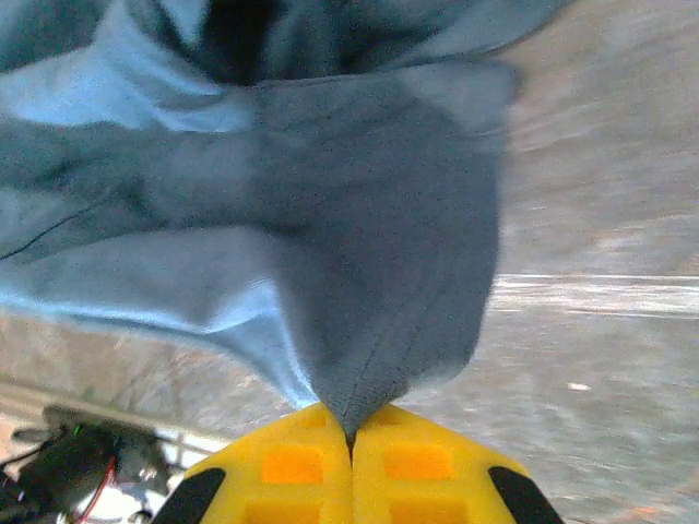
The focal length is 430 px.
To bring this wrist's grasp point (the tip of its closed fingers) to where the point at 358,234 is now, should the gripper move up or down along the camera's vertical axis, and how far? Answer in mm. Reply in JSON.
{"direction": "up", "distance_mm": 46}

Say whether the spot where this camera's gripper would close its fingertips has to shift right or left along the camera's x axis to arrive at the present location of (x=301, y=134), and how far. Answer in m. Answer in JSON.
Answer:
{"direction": "left", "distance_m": 0.024}

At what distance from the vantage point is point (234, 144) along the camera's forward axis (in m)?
0.209

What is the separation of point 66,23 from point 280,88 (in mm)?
152

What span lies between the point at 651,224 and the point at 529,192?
41 mm

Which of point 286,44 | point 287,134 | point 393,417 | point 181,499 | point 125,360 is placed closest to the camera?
point 181,499

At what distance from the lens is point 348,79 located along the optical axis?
0.169 m

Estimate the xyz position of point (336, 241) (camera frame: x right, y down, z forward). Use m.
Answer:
(-0.008, -0.007, 0.192)

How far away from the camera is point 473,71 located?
0.152 meters

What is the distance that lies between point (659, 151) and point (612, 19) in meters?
0.044

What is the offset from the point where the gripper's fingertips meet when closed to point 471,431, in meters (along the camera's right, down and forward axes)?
(0.058, 0.051, 0.118)

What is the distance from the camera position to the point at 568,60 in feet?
0.455

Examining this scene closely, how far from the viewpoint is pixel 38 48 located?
0.813 feet

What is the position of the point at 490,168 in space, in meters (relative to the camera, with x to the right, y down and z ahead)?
(0.052, -0.034, 0.163)

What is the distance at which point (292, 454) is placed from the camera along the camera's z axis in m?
0.071

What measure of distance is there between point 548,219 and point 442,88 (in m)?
0.063

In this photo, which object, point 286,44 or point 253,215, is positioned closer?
point 286,44

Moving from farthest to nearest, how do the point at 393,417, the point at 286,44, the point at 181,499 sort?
the point at 286,44 > the point at 393,417 > the point at 181,499

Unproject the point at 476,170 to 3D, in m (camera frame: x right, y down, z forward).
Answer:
(0.048, -0.034, 0.165)

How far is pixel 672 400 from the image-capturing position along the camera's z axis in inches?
6.31

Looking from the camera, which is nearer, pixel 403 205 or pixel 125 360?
pixel 403 205

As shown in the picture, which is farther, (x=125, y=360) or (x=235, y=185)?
(x=125, y=360)

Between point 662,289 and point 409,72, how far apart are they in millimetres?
120

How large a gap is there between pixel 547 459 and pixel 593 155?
138mm

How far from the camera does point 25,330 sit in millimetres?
445

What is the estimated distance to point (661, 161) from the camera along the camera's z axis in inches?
5.36

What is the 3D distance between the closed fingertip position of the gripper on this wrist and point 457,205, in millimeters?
105
